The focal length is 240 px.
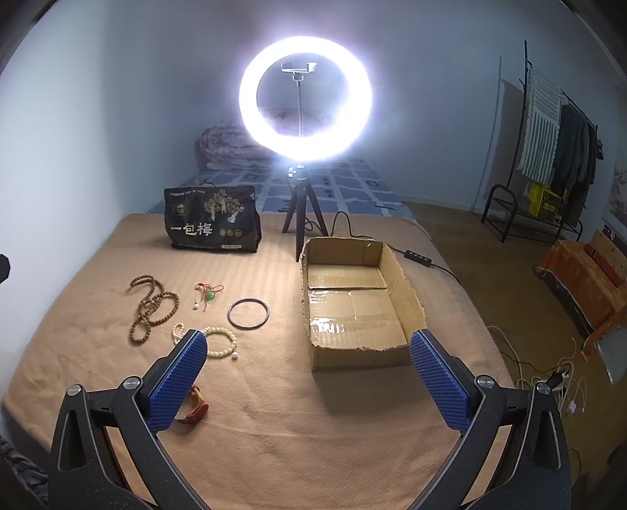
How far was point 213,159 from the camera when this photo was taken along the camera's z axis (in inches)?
45.29

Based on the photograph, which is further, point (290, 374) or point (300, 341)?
point (300, 341)

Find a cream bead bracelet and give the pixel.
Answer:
[220,341]

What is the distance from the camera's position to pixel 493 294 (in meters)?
0.937

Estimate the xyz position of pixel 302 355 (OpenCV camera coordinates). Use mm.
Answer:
(-8, 138, 334)

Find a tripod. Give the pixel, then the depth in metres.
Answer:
(300, 206), 0.512 metres

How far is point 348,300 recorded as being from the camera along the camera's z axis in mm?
425

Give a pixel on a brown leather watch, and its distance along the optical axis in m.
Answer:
(197,411), 0.233 m

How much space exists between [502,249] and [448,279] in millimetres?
1337

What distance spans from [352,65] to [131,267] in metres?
0.641

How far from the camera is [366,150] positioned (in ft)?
5.283

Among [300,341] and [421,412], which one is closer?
[421,412]

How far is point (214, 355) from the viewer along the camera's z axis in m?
0.317

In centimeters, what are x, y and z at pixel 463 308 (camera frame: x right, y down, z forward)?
(32.4, 9.9, 42.2)

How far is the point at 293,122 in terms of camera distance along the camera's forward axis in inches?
42.06

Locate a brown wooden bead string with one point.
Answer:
(151, 308)

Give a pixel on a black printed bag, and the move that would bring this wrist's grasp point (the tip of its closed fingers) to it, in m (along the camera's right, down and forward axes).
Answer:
[213,225], offset (-0.219, -0.117, 0.392)

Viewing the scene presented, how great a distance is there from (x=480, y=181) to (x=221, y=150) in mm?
2072

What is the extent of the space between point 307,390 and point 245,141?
119.0cm

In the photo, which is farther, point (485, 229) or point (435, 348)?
point (485, 229)

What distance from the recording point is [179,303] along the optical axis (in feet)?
1.304

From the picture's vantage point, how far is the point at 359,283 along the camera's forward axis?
1.517 ft

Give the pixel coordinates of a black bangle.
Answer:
[248,312]
